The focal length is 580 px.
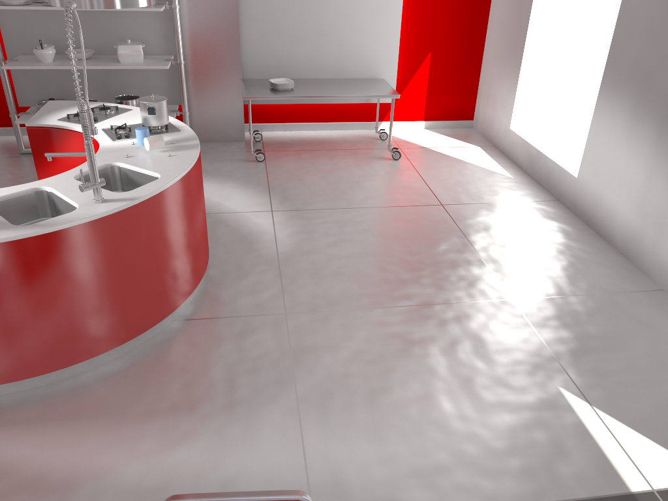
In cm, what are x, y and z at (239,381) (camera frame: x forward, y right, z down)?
(307, -50, 69)

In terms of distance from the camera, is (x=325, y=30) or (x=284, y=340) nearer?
(x=284, y=340)

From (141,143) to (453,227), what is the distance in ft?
8.21

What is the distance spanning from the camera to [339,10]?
19.7 ft

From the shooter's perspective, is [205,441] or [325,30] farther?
[325,30]

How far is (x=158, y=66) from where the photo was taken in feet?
17.9

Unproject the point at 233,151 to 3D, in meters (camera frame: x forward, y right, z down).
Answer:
(6.18, -1.07, -1.06)

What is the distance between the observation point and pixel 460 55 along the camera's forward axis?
6.73 meters

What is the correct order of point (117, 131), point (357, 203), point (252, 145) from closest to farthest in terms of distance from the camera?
1. point (117, 131)
2. point (357, 203)
3. point (252, 145)

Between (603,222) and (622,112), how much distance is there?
87 cm

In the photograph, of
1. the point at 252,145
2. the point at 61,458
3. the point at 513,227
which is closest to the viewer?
the point at 61,458

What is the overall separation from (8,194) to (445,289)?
2661 mm

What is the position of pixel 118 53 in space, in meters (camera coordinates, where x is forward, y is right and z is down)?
(5.47, -2.04, -1.87)

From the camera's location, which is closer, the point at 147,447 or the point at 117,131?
the point at 147,447

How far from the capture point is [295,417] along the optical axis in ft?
9.37

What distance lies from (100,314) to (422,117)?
503 cm

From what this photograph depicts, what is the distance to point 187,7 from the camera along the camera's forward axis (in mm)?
5713

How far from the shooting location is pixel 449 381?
3.11 m

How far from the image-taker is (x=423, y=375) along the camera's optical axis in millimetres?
3151

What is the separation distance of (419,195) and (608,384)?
8.48ft

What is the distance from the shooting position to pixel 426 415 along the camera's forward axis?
114 inches

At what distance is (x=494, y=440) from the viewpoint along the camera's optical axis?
276 centimetres

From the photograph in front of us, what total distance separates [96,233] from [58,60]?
3556 millimetres
